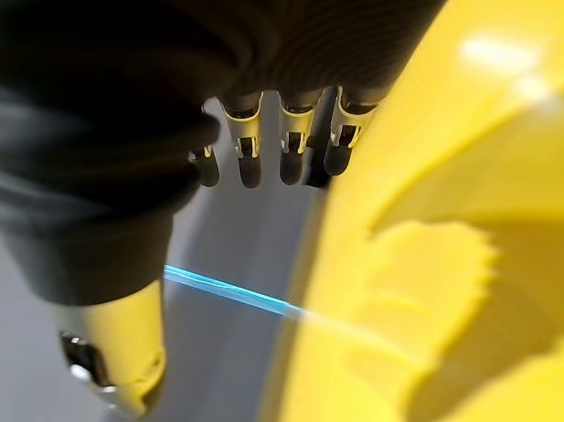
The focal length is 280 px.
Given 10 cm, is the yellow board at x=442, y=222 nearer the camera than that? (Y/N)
N

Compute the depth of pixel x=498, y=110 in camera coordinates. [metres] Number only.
0.189

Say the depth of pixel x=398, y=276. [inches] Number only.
7.9

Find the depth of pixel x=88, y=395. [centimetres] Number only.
62.2

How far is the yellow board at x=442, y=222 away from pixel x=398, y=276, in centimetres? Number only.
4.7

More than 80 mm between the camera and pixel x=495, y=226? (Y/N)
Y

